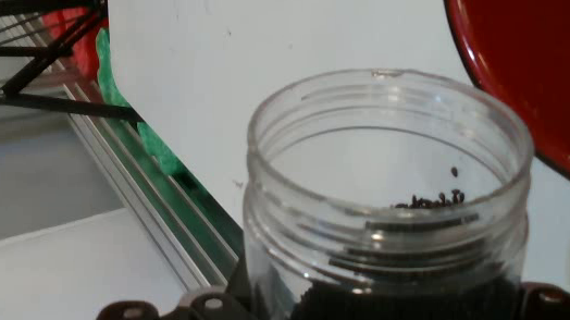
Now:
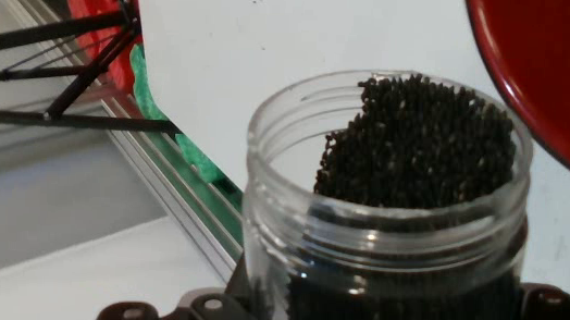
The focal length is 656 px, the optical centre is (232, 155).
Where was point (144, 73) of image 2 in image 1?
[108, 59]
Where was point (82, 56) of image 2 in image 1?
[45, 36]
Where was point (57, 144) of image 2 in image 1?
[14, 126]
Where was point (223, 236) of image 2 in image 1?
[180, 231]
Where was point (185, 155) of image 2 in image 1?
[146, 145]
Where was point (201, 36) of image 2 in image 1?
[169, 20]
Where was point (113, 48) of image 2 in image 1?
[77, 29]
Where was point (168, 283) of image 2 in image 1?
[119, 277]
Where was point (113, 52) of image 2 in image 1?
[77, 34]
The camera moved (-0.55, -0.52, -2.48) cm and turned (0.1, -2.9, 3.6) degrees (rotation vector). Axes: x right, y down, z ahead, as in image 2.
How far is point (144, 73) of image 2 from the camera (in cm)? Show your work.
In image 1: (108, 59)
Lens distortion: small
Without the rotation = (108, 59) rotated by (-0.1, 2.9, -3.6) degrees = (136, 68)
Shift in x = 136 - 144 = -8 px, too small to triangulate
Depth: about 96.7 cm
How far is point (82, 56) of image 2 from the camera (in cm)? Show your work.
In image 1: (45, 36)
Lens distortion: small
Without the rotation = (45, 36) rotated by (-0.1, 2.9, -3.6) degrees = (74, 50)
Shift in x = 74 - 82 = -8 px, too small to triangulate
Depth: about 126.7 cm
